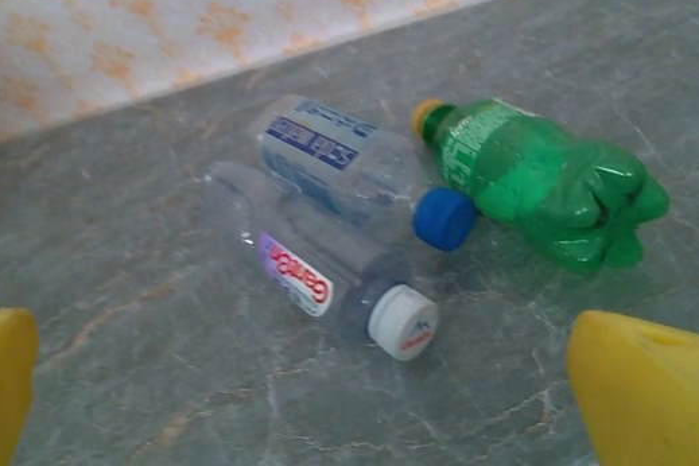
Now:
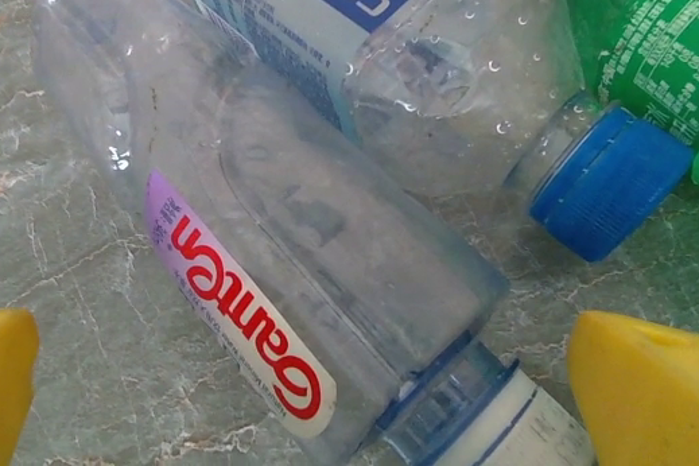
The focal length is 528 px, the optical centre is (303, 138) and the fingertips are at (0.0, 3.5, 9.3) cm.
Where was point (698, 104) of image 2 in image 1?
[466, 180]
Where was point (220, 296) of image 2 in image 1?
[290, 270]
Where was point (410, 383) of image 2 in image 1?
[358, 279]
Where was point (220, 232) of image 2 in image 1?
[289, 246]
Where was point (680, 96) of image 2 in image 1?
[461, 178]
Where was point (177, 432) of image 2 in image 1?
[275, 369]
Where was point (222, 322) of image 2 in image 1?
[292, 280]
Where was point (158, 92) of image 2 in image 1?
[261, 206]
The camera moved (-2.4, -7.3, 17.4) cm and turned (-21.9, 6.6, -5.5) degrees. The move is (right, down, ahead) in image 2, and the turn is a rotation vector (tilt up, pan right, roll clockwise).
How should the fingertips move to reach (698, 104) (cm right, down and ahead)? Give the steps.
Same point in image 1: (466, 180)
Lens distortion: small
Without the rotation = (466, 180) rotated by (21.9, -6.6, 5.5) degrees = (411, -12)
Disparity in x = 411 - 698 = -287 px
Pixels from centre = 411 - 303 = 108 px
Depth = (focal length * move right - pixels from centre * move ahead) / disparity = (528 * (-2.4) - 108 * 17.4) / (-287) = (-1267.2 - 1879.2) / (-287) = -3146.4 / (-287) = 11.0 cm
Right of the camera = (x - centre x) * depth / focal length = (698 - 303) * 11.0 / 528 = 8.2 cm
Down from the camera = (y - centre y) * depth / focal length = (104 - 138) * 11.0 / 528 = -0.7 cm
From the fingertips = (right, down, depth) - fingertips = (8.2, -0.7, 11.0) - (0.0, 3.5, 9.3) = (8.2, -4.2, 1.7) cm
Would closing now pinch that exact spot? no
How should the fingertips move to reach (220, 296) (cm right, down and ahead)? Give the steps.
Same point in image 1: (290, 270)
Lens distortion: small
Without the rotation = (290, 270) rotated by (21.9, -6.6, 5.5) degrees = (226, 61)
Disparity in y = 61 - 296 = -235 px
Pixels from centre = 61 - 138 = -77 px
Depth = (focal length * move down - pixels from centre * move ahead) / disparity = (528 * (-7.3) - (-77) * 17.4) / (-235) = (-3854.4 - (-1339.8)) / (-235) = -2514.6 / (-235) = 10.7 cm
Right of the camera = (x - centre x) * depth / focal length = (220 - 303) * 10.7 / 528 = -1.7 cm
Down from the camera = (y - centre y) * depth / focal length = (296 - 138) * 10.7 / 528 = 3.2 cm
From the fingertips = (right, down, depth) - fingertips = (-1.7, 3.2, 10.7) - (0.0, 3.5, 9.3) = (-1.7, -0.3, 1.4) cm
Would closing now pinch that exact spot? maybe
